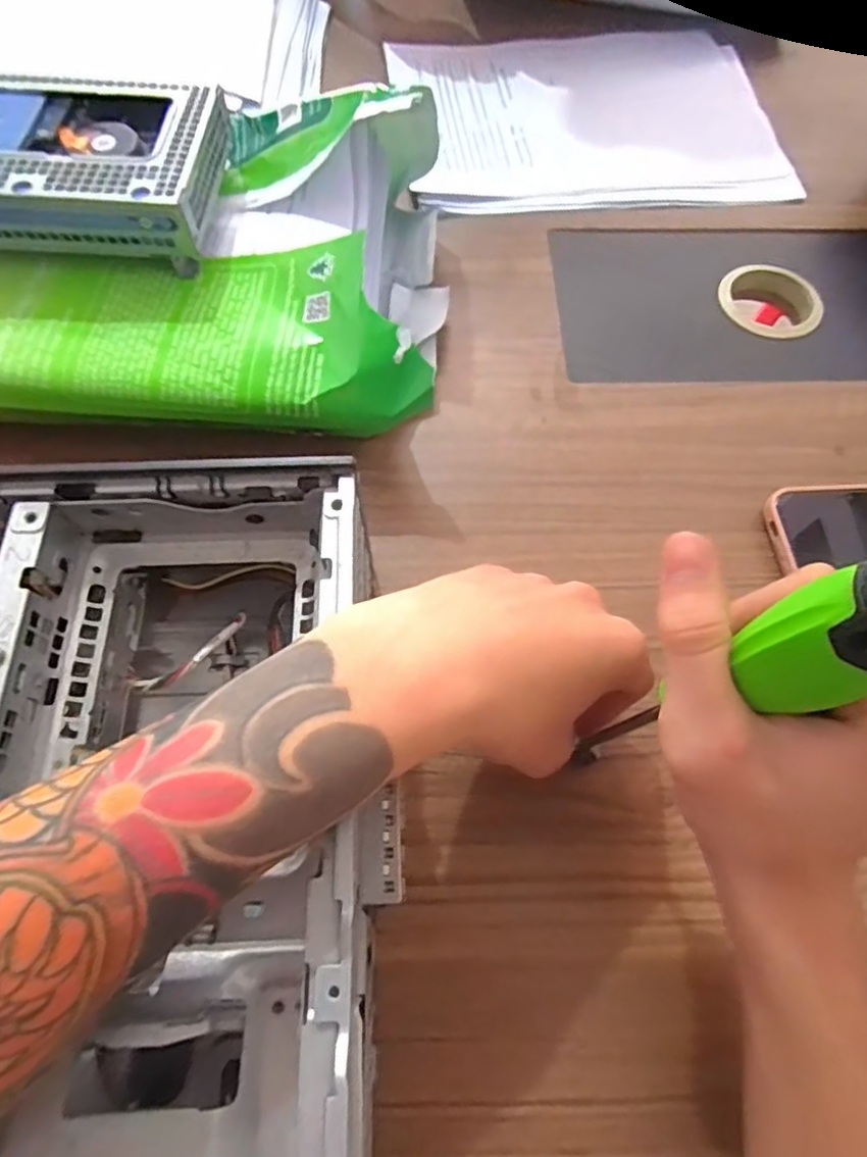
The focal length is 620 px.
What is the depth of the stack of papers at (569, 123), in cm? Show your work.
Edge pixels: (408, 187), (794, 171)
True span ≈ 32.6 cm
Span in the image = √((794 − 408)² + (187 − 171)²) = 386 px
Depth = focal length × true span ÷ span in the image = 620 × 32.6 ÷ 386 = 52.4 cm
